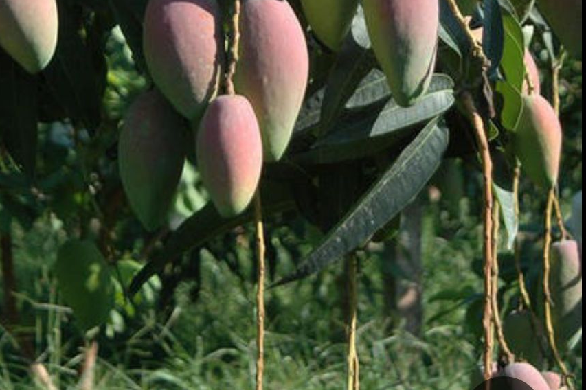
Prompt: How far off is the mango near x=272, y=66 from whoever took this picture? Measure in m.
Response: Somewhere near 1.550 m.

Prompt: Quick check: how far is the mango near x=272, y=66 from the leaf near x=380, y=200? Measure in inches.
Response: It's about 7.5 in.

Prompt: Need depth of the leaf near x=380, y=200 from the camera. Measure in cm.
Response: It's about 168.9 cm away.

